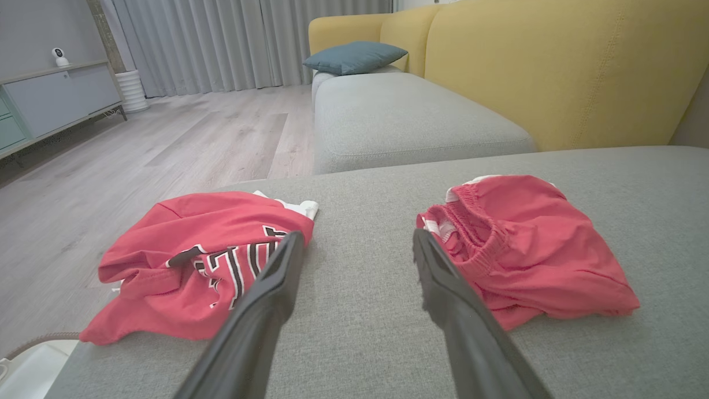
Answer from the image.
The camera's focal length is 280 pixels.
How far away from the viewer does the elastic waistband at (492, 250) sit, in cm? approx. 20.6 centimeters
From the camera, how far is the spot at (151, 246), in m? approx. 0.246 meters
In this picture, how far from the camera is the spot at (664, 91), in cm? approx. 59.3 centimeters
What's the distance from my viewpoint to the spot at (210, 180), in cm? approx. 135.7 centimeters
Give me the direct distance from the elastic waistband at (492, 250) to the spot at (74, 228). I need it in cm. approx. 147.7 centimeters
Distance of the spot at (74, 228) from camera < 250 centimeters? yes
